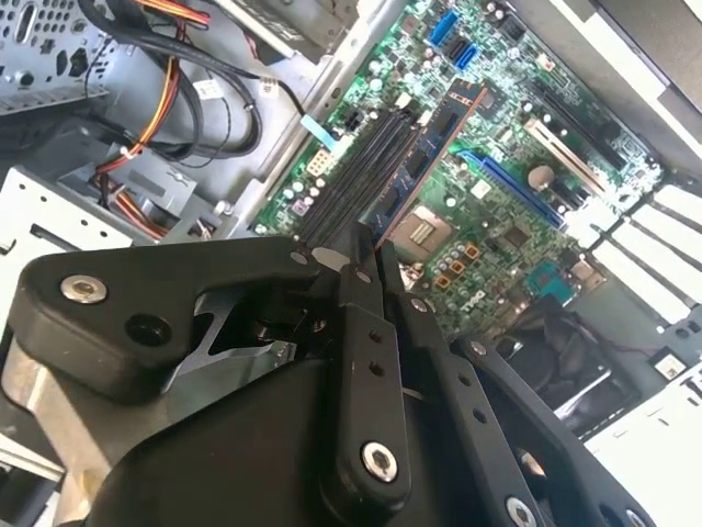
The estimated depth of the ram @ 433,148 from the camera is 151 mm.
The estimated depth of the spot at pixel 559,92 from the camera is 315 mm.
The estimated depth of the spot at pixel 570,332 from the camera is 300 mm.
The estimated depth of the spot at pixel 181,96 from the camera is 327 mm.
